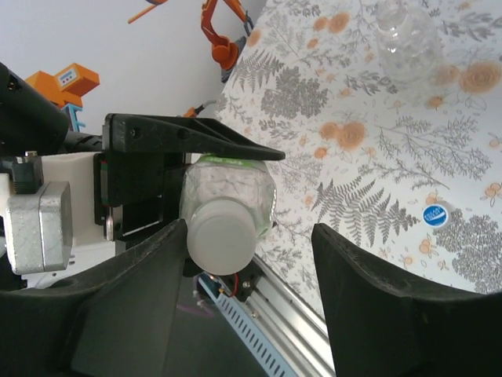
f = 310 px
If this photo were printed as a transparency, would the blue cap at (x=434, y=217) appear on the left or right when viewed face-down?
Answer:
left
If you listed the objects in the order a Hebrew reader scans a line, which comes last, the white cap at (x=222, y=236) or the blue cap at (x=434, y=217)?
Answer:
the white cap
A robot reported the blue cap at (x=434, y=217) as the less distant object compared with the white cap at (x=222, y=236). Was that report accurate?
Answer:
no
